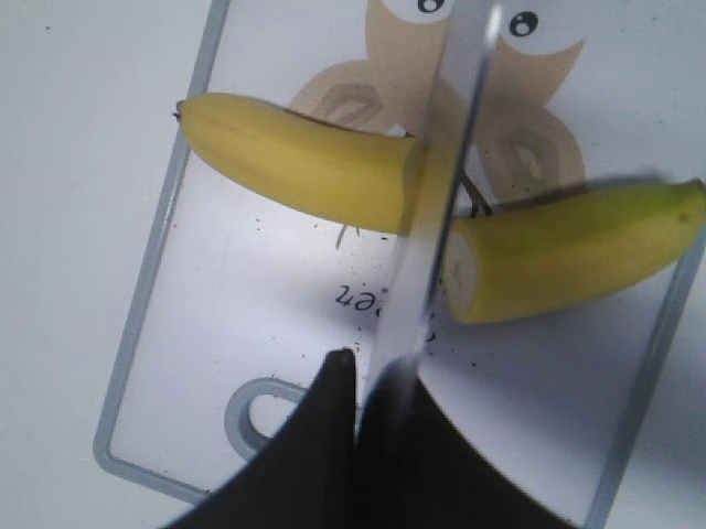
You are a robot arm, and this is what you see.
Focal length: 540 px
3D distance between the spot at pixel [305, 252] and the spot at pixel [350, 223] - 4.0 cm
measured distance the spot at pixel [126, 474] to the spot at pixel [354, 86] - 20.5 cm
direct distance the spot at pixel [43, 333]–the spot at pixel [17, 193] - 6.6 cm
